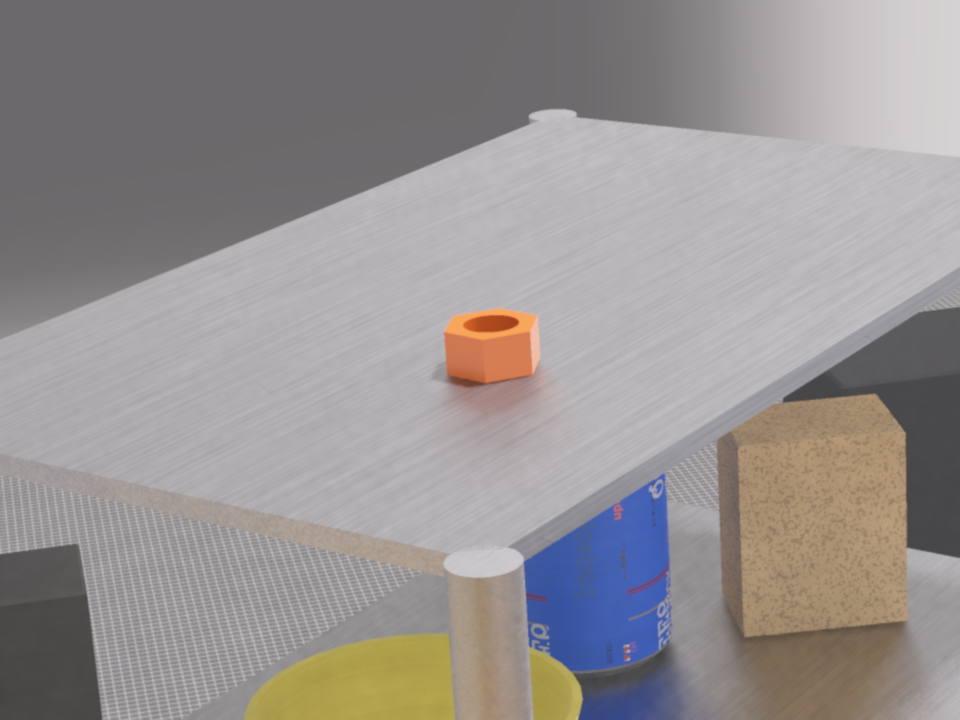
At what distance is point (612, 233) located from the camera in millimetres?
902

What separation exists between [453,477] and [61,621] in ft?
7.09

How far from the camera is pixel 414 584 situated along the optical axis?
3.383 ft

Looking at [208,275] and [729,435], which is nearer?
[208,275]

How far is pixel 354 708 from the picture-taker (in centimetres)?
89.3

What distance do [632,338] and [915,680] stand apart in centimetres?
20.8

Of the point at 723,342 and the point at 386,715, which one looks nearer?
the point at 723,342

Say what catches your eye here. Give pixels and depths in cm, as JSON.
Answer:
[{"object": "nut", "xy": [492, 345], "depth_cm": 75.9}]

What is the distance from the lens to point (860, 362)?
3.50 meters

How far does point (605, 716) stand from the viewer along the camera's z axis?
91.2 centimetres

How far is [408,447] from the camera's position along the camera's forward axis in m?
0.72

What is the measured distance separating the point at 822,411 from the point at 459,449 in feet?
0.95

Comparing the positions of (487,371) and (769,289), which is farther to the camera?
(769,289)

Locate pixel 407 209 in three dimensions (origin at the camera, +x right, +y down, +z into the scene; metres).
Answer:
(-0.026, -0.055, 0.948)

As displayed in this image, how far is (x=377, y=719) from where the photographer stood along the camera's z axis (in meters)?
0.89

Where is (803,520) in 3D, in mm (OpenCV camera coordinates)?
(118, 59, 952)

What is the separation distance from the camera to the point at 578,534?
91.9 cm

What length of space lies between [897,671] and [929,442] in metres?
2.58
